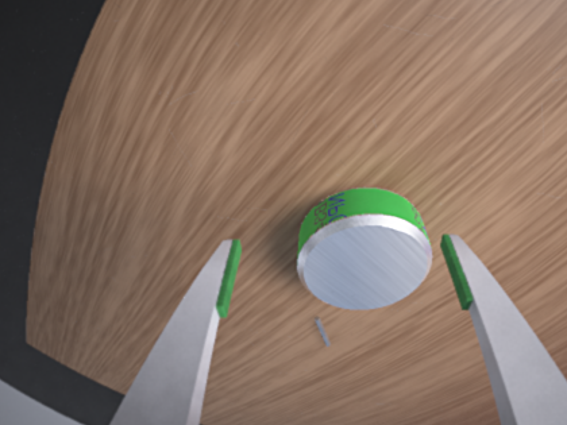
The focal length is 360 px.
Prompt: Now find how far the can near (363, 248) is from the spot at (22, 347). Report lengths in m.
Response: 2.858 meters

Prompt: From where this photo was taken, how far away is the can near (363, 248)? Report lengths in m.
Response: 0.201 meters

Prompt: Distance from camera: which is greater, the spot at (270, 57) or the spot at (293, 332)?
Response: The spot at (293, 332)

